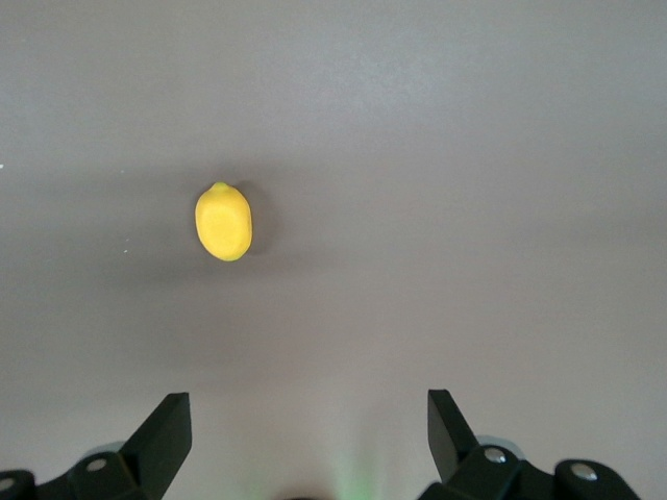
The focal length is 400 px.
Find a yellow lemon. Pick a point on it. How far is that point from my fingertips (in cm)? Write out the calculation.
Where the fingertips would meet: at (309, 398), depth ≈ 16.4 cm
Yellow lemon: at (223, 221), depth ≈ 44.1 cm
Ahead = object depth - fingertip depth = 44.1 - 16.4 = 27.7 cm
Right of the fingertips ≈ -11.2 cm
Down from the fingertips ≈ -9.3 cm
Distance = √(ahead² + right² + down²) = √(27.7² + (-11.2)² + (-9.3)²) = 31.3 cm
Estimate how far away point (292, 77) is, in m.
0.445
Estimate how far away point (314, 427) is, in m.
0.599
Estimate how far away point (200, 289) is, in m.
0.517
